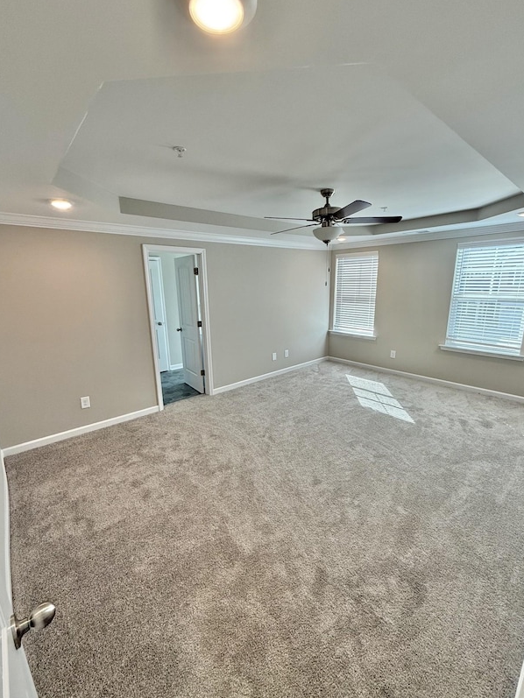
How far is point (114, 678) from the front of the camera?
1285mm

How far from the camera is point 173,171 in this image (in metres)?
2.36

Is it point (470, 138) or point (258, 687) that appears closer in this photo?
point (258, 687)

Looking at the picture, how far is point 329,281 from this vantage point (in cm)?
608

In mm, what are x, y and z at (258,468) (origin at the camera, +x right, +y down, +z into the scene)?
(-35, 1089, 2754)

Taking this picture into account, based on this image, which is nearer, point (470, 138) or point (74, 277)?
point (470, 138)

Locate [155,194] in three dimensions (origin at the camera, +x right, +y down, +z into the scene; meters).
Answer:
(-1.02, -1.47, 2.96)

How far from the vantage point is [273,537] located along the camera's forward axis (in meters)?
2.00

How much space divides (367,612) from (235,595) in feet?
2.28

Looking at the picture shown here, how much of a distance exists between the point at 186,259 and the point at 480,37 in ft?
13.3

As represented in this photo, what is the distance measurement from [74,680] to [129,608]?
0.32m

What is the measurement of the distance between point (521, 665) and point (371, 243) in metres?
5.17

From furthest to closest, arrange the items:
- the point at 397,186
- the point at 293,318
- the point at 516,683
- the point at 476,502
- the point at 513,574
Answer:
the point at 293,318
the point at 397,186
the point at 476,502
the point at 513,574
the point at 516,683

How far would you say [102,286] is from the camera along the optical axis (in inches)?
134

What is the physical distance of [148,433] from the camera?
343 cm

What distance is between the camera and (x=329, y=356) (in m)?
6.41

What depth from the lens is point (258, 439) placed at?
3.26 meters

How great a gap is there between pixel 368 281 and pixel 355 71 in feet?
15.0

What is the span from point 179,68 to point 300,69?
55 cm

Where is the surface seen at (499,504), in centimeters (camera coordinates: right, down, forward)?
(179, 118, 227)

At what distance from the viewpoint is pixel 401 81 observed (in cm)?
106

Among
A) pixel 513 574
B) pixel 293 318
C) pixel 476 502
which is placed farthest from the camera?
pixel 293 318

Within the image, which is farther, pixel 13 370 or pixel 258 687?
pixel 13 370
